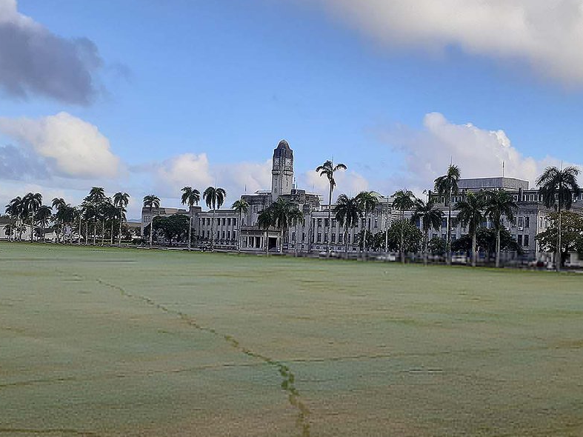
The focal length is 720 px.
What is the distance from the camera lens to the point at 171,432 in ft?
24.1

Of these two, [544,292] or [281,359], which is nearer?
[281,359]

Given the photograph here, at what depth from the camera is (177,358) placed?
11815mm

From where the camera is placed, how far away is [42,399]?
8685 millimetres

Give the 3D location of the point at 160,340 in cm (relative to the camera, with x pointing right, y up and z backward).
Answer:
(-247, -230, -1383)

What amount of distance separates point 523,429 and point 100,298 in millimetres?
17014

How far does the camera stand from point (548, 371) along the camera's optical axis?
11301mm

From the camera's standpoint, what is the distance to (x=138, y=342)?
13.5 m

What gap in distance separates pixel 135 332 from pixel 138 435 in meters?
7.87

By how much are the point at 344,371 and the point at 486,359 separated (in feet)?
9.44

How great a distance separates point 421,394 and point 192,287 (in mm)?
20716

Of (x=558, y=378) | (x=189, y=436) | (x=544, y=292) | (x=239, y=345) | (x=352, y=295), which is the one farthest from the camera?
(x=544, y=292)

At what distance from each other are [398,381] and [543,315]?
12073mm

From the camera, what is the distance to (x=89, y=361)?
449 inches

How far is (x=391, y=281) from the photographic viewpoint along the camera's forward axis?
38994 millimetres

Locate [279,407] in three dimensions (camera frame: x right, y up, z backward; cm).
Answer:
(-14, -222, -856)

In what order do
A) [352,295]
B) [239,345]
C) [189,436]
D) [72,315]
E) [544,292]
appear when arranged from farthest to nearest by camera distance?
[544,292] → [352,295] → [72,315] → [239,345] → [189,436]

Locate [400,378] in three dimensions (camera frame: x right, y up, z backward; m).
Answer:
(1.59, -2.33, -10.49)

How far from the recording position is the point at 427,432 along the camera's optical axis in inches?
295

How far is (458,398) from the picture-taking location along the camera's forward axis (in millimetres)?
9176

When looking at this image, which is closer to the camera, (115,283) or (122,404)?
(122,404)

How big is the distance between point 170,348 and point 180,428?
17.8 feet

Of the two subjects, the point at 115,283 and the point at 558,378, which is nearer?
the point at 558,378
